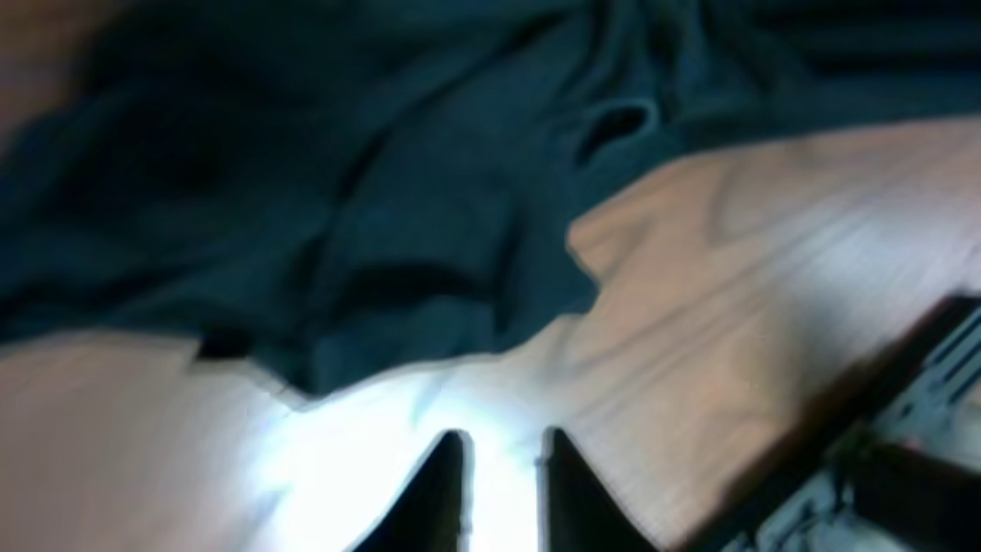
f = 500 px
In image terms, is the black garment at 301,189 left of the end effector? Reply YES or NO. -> YES.
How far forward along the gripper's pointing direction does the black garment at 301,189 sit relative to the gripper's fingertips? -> Something like 148 mm.
